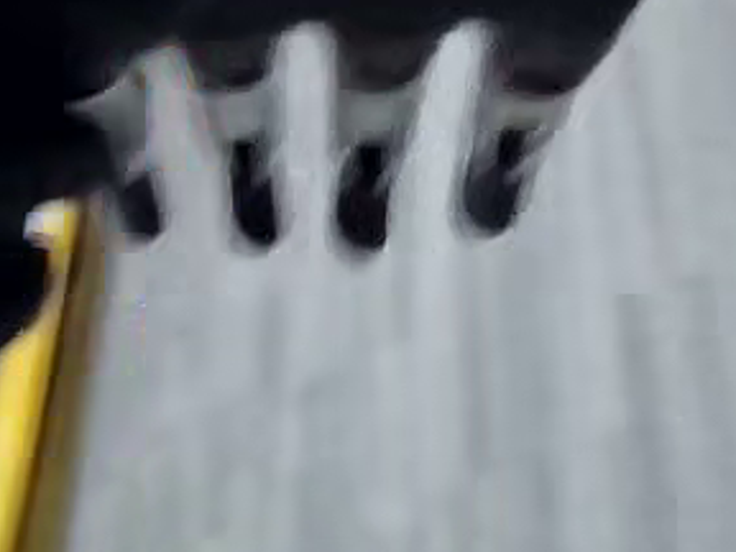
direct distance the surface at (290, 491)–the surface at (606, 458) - 60.1 centimetres
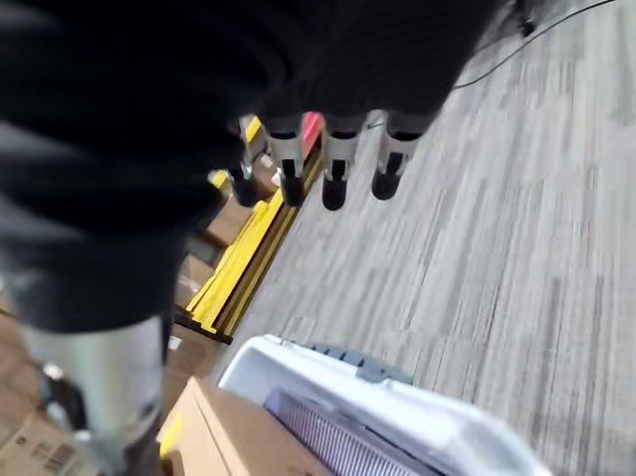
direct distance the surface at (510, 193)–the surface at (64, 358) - 96.6 centimetres
